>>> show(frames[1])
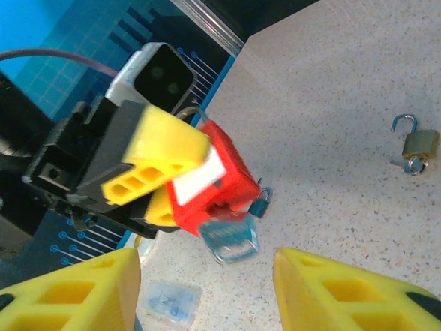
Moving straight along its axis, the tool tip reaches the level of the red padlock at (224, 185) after 1.5 inches.
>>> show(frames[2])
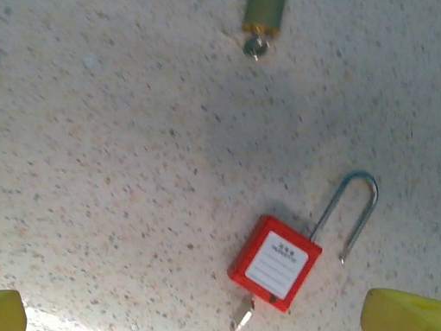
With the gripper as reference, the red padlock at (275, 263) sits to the right.
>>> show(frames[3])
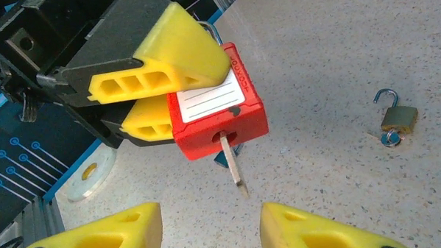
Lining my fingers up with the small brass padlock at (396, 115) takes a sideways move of 6.9 inches to the right.
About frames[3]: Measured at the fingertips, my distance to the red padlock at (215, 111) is 1.7 inches.
